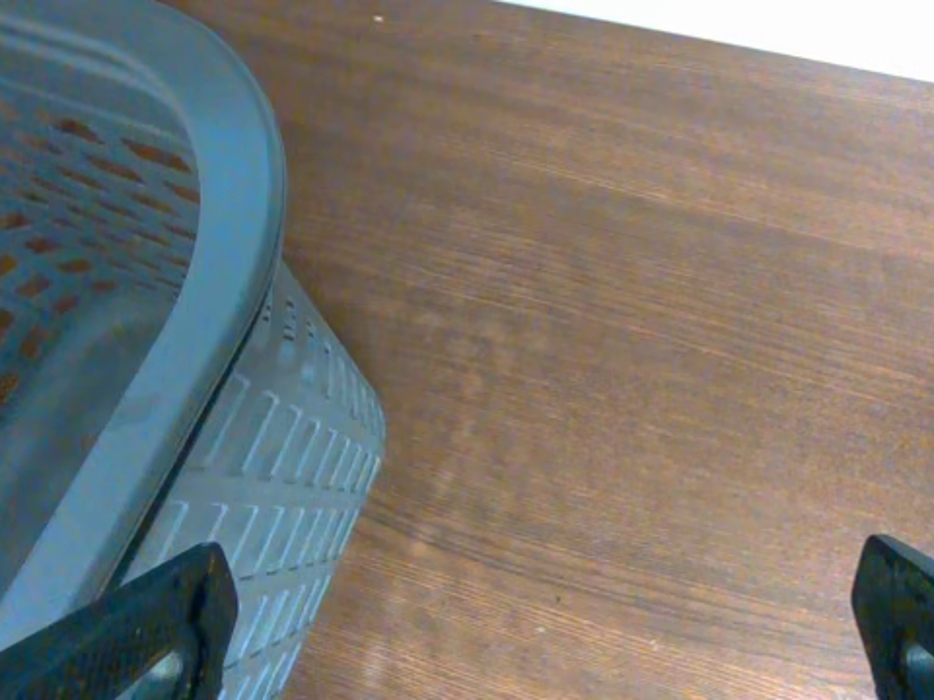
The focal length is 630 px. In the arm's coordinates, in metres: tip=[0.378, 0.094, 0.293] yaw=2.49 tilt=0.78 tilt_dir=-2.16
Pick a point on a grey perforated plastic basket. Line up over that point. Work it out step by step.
Grey perforated plastic basket: at (90, 135)
Where the gripper would land: (576, 565)
Gap right in the image: about -0.159 m
Gap up in the image: about 0.136 m
Image right, in the arm's axes = (cos(yaw), sin(yaw)) = (cos(2.49), sin(2.49)) = (-0.795, 0.606)
Image up, in the arm's axes = (-sin(yaw), cos(yaw)) = (-0.606, -0.795)
Move = gap right * image right + gap up * image up = -0.159 * (-0.795, 0.606) + 0.136 * (-0.606, -0.795) = (0.044, -0.204) m
Target = tip + move = (0.378, 0.094) + (0.044, -0.204) = (0.422, -0.110) m
Length of the move = sqrt(0.044^2 + (-0.204)^2) = 0.209 m
Lined up to begin with (within 0.02 m)? 0.209 >= 0.02, so no
